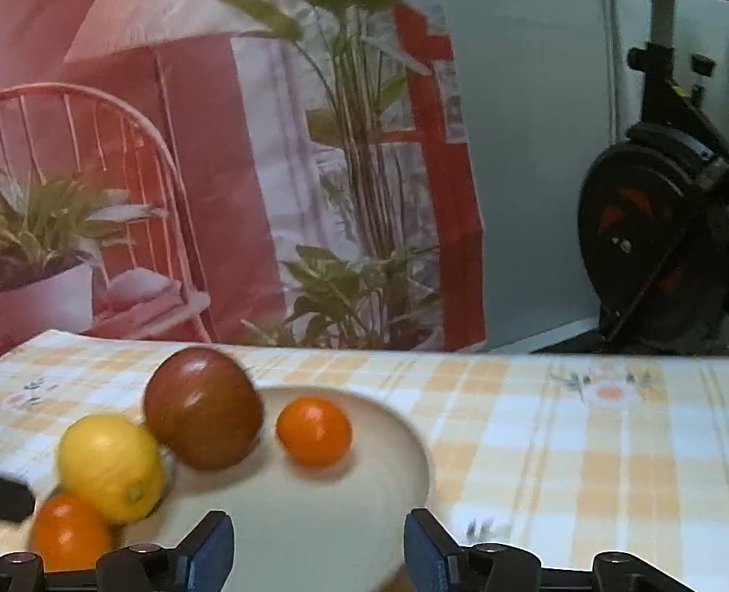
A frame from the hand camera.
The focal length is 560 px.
1. If I drew a straight line from pixel [595, 43] to pixel [131, 454], how long would it be (cm)? A rough figure will do.
It's about 154 cm.
2. Is pixel [243, 110] or pixel [322, 584] the nearer one?
Should be pixel [322, 584].
3. Along the viewing direction, how far away is pixel [131, 454] (cm)? A rough figure will do.
Pixel [131, 454] sits about 24 cm away.
4. How far apart, point to point, are pixel [322, 584] and pixel [361, 324] (cm)? A rough figure will do.
roughly 71 cm
5. Could you figure out which of pixel [657, 350] and pixel [49, 587] is farther away?
Looks like pixel [657, 350].
6. Pixel [243, 110] to pixel [657, 350], how far (cm)? A rough figure will do.
roughly 103 cm
